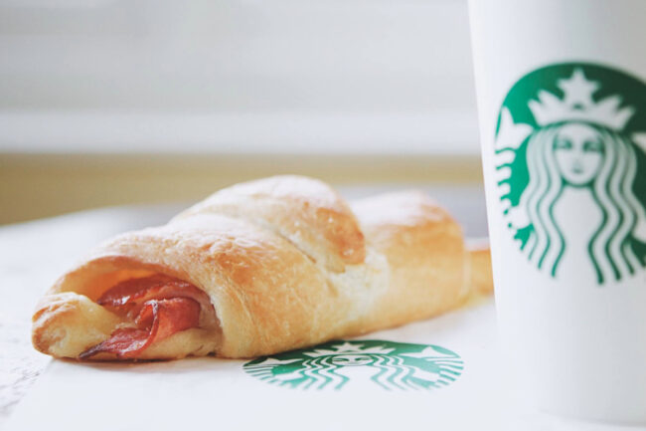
Input: closer to camera: the ham slice or pixel 605,144?
Output: pixel 605,144
Input: Check if pixel 118,288 is closer to camera than pixel 555,52. (yes/no)
Output: no
Input: How far is it from the baked pastry seen at 262,276 over to pixel 605,144? Report lengths in centimetres. Just the number.
Output: 9.5
Input: How much distance separates the camera from the baked pastry? Report lengths in centimetres. Just the number.
Output: 25.9
